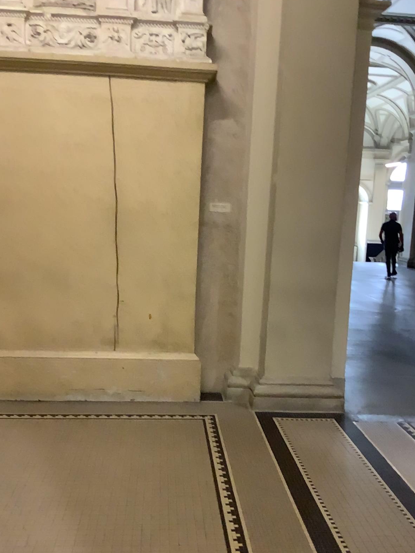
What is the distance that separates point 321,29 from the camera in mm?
4221

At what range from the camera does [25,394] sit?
4445 mm

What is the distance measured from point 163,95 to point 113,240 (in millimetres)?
1189

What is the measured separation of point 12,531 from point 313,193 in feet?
10.1

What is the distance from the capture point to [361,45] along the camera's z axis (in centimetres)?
426

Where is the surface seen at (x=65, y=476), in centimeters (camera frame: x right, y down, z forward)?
(-83, 116, 328)

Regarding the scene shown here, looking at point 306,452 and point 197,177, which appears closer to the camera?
point 306,452

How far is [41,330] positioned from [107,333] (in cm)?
52

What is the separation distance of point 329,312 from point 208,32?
2.45 meters

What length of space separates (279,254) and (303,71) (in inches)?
54.9

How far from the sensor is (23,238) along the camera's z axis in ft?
14.4

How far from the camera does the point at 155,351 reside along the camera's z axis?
456 centimetres

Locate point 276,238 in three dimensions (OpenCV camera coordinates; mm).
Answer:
(547, -301, 4430)

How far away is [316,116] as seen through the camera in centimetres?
430

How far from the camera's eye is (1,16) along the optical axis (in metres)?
4.23

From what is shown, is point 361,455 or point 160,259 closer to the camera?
point 361,455

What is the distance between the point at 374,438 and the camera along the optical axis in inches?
157

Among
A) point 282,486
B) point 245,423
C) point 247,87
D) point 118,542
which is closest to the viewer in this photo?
point 118,542

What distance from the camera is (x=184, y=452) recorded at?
3665 mm

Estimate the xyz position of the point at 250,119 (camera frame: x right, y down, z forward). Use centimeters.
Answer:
(35, -126, 452)

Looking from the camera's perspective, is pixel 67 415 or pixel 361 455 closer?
pixel 361 455

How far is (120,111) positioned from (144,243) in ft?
3.37

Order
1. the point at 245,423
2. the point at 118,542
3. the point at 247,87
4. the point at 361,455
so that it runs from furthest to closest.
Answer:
the point at 247,87 > the point at 245,423 > the point at 361,455 > the point at 118,542
